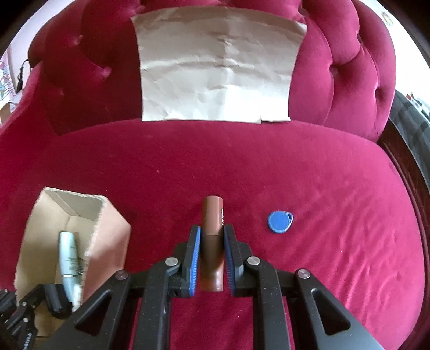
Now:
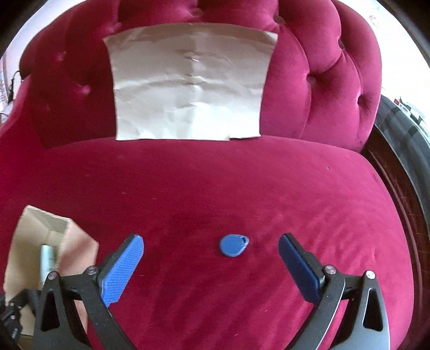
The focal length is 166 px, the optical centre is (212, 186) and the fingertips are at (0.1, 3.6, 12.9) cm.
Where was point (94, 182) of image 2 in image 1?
[121, 161]
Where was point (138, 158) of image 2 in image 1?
[169, 137]
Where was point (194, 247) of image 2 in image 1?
[242, 223]
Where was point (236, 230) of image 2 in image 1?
[281, 206]
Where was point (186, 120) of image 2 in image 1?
[217, 102]
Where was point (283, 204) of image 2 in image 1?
[318, 184]
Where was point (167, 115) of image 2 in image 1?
[197, 96]
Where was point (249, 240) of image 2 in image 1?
[294, 217]
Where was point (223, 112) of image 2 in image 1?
[254, 96]
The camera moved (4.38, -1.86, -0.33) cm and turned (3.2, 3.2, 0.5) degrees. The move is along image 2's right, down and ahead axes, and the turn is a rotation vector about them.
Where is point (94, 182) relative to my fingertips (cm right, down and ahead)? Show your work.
Same point in image 1: (121, 161)
Lens distortion: too large to triangulate
Depth ≈ 23.9 cm
Right of the camera ≈ -20.8 cm
Down from the camera ≈ -0.8 cm
Offset = (right, down, depth) - fingertips = (-20.8, -0.8, 23.9) - (0.1, 3.6, 12.9) = (-20.9, -4.4, 11.0) cm
Between the fingers? no
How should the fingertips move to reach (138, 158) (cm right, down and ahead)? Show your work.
Same point in image 1: (169, 137)
Lens distortion: too large to triangulate
Depth ≈ 27.5 cm
Right of the camera ≈ -13.4 cm
Down from the camera ≈ -5.1 cm
Offset = (right, down, depth) - fingertips = (-13.4, -5.1, 27.5) - (0.1, 3.6, 12.9) = (-13.5, -8.7, 14.6) cm
Between the fingers? no
